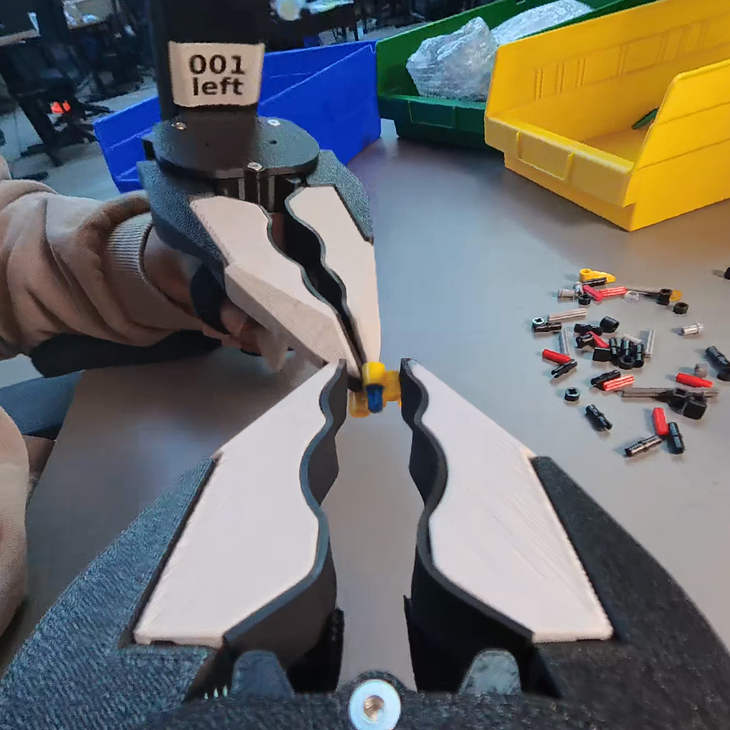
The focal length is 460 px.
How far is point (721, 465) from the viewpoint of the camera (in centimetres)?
19.4

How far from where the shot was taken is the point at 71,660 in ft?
0.188

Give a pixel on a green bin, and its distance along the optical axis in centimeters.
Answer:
(425, 112), 55.8 centimeters

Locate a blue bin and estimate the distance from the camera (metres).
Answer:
[307, 94], 0.490 metres

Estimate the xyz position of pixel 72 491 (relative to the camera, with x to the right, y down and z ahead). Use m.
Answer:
(-0.163, 0.073, 0.258)

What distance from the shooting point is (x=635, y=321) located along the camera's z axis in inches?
10.93

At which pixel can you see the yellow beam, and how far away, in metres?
(369, 376), 0.149 metres

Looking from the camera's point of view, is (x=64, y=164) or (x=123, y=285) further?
(x=64, y=164)

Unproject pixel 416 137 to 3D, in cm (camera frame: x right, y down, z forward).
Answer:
(6.9, -28.2, 61.4)

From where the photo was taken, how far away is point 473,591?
0.212ft

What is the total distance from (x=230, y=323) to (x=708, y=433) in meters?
0.230

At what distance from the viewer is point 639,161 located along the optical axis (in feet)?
1.021

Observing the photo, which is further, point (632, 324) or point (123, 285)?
point (123, 285)

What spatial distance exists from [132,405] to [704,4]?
2.071 feet

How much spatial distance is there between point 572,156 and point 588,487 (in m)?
0.276

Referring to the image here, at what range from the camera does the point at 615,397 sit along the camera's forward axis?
0.771 feet

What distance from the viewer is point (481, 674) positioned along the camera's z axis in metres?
0.053

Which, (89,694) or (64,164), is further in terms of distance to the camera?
(64,164)

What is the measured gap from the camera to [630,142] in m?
0.482
